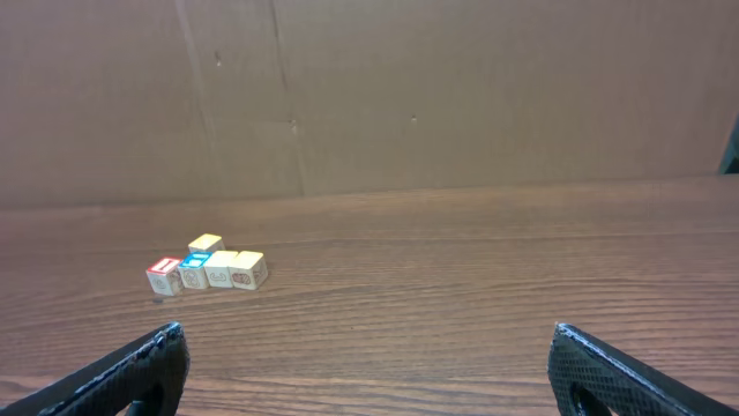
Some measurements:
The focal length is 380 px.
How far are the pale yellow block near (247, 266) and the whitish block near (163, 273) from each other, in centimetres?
~9 cm.

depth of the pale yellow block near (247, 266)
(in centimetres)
~41 cm.

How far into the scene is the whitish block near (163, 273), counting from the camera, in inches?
~16 in.

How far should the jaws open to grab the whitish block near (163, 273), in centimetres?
~3 cm.

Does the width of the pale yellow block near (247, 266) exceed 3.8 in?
No.

